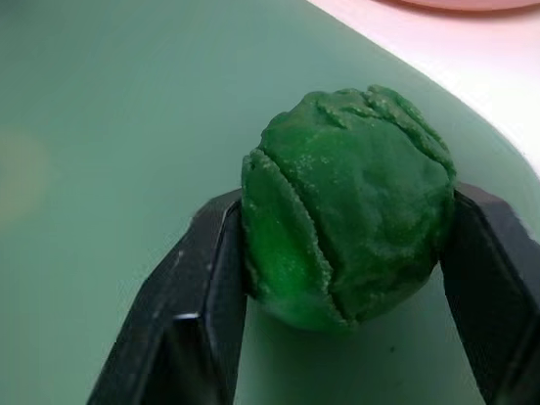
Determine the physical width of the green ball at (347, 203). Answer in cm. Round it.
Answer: Somewhere near 4 cm.
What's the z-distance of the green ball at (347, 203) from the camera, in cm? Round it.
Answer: Somewhere near 7 cm.
